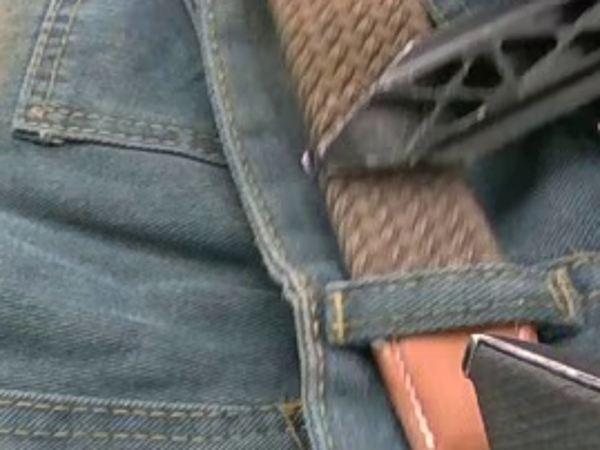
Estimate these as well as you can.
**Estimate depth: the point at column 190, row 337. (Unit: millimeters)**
219 mm.

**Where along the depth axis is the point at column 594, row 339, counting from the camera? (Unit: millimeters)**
230 mm.

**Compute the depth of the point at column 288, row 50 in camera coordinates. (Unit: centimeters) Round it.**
24 cm.

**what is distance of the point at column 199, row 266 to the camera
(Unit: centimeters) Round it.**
24 cm.

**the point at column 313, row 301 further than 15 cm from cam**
Yes.

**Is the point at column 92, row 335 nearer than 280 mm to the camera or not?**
Yes.

